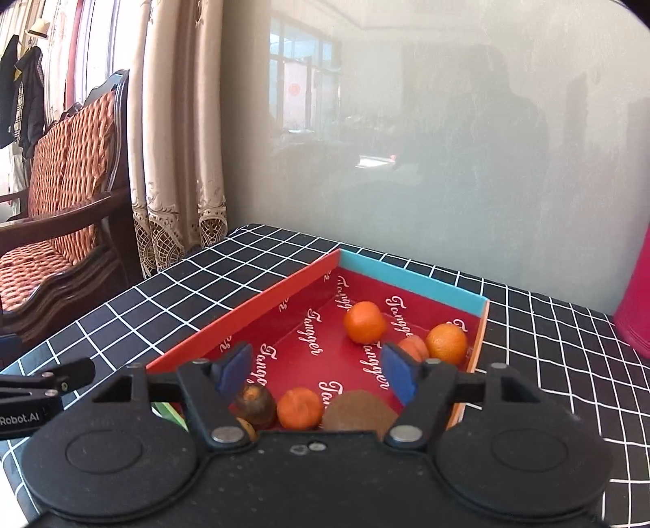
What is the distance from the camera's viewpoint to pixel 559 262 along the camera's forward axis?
0.363 meters

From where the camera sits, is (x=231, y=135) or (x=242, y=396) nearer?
(x=242, y=396)

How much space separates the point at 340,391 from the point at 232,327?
9.7cm

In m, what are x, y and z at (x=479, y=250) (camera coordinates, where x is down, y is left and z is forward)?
(-0.040, -0.253, 0.430)

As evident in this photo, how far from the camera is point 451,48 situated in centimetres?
32.2

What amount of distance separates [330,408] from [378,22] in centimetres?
52.5

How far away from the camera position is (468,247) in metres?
0.438

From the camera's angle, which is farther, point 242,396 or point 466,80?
point 466,80

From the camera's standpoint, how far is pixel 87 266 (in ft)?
1.914

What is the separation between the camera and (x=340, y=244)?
0.486m

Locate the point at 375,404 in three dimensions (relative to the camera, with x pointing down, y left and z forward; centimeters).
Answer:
(7.6, -3.4, 16.7)

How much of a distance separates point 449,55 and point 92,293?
0.856 meters

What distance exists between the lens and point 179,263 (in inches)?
15.78

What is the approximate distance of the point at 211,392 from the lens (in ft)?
0.240

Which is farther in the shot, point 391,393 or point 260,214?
point 260,214

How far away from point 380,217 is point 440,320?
255 mm

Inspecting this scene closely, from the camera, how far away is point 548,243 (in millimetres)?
364

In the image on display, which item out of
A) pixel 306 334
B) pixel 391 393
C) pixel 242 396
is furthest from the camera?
pixel 306 334

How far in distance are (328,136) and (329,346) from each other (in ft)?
1.207

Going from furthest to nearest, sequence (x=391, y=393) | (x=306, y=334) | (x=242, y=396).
1. (x=306, y=334)
2. (x=391, y=393)
3. (x=242, y=396)

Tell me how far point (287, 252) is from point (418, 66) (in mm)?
357

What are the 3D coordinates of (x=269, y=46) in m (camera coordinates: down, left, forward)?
(-0.440, 0.093, 0.450)

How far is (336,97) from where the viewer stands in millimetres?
443
